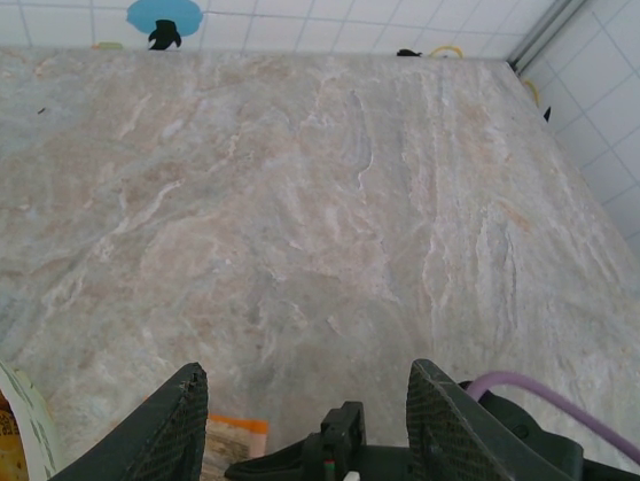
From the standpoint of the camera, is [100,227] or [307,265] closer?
[100,227]

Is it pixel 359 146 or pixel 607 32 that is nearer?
pixel 359 146

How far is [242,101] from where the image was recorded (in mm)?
547

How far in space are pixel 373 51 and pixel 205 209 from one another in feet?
1.361

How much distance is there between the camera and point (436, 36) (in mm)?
722

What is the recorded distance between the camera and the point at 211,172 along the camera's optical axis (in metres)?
0.483

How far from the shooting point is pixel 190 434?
83 mm

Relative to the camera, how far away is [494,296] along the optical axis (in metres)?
0.535

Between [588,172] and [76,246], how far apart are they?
779mm

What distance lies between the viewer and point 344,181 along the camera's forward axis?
540 millimetres

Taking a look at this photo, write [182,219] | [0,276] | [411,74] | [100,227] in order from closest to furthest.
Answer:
[0,276]
[100,227]
[182,219]
[411,74]

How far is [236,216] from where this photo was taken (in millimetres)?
468

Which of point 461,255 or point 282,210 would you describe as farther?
point 461,255

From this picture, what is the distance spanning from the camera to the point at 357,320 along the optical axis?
18.07 inches

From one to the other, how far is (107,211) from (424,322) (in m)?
0.342

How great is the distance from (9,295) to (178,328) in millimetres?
140

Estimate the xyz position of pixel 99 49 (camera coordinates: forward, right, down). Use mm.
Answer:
(534, -273, -235)

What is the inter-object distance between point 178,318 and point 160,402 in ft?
1.129

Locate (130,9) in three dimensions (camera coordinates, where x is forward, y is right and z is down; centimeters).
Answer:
(50.8, -22.3, -27.1)

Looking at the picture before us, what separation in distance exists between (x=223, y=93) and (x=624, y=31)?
61.5cm

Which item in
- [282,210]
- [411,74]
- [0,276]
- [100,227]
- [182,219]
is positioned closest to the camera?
[0,276]

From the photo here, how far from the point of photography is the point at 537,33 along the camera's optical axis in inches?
30.73

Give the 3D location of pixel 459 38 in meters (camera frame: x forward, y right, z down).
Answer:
(0.745, 0.232, -0.336)
